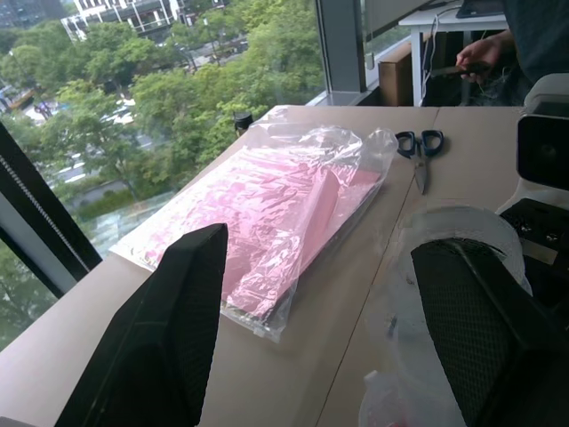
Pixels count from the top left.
**Question:** Work out how far the spot at (485, 52) is from the camera's viewpoint. Roughly is fine. Spell it out.
**Answer:** Eighty-five centimetres.

**Question:** From the camera, how far is the spot at (343, 258)? Roughly is fine. Spell it out.
**Answer:** Forty centimetres.

**Question:** Please report how much more distance separates the camera from the spot at (247, 322) than from the spot at (193, 390). Roughly is fine. Spell it out.
**Answer:** Twenty-seven centimetres.

